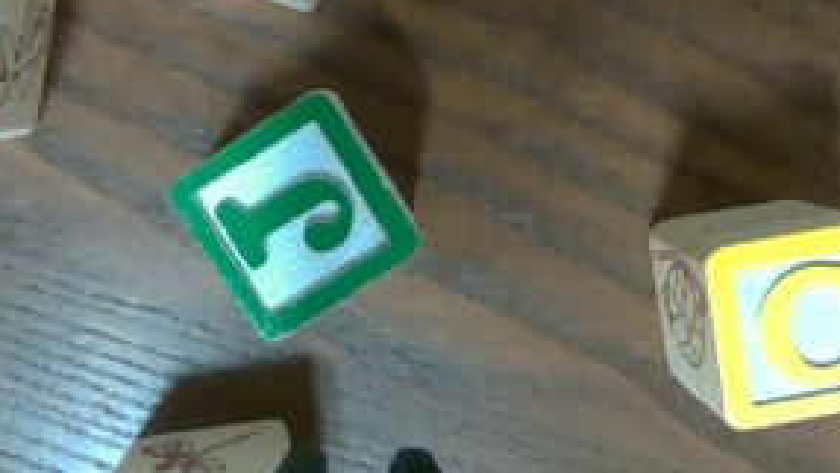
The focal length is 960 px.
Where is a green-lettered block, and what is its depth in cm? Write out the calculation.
Location: (295, 210)
Endpoints: (218, 267), (378, 163)
Span in the image = sqrt((378 - 218)**2 + (267 - 163)**2) = 191 px
Real span ~ 3.0 cm
Depth = focal length * real span / span in the image = 960 * 3.0 / 191 = 15.1 cm
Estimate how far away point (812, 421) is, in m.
0.182
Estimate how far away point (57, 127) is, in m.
0.180
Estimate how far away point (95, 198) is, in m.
0.181
